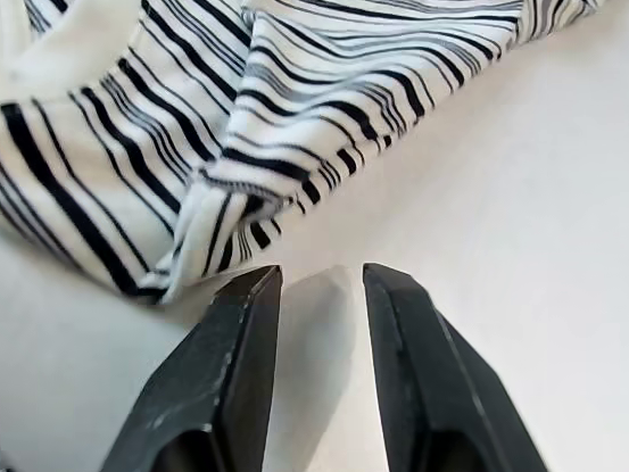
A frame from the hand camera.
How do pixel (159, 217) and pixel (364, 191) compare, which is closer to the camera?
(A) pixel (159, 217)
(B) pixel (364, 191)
A

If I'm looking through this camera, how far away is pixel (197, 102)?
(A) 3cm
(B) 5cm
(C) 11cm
C

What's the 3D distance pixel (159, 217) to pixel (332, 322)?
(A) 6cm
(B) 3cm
A

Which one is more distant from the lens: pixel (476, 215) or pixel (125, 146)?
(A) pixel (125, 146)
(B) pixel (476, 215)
B

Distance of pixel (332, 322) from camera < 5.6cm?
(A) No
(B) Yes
A

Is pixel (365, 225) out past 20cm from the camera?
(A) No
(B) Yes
A

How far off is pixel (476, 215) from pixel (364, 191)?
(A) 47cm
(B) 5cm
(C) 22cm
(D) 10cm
B

